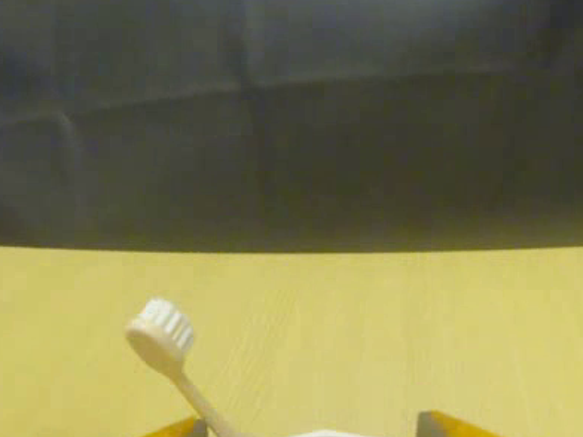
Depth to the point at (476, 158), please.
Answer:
It's 517mm away.
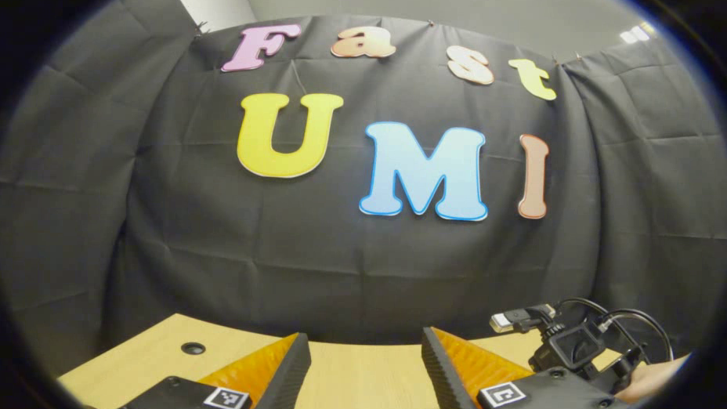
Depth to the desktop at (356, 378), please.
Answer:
It's 405mm away.
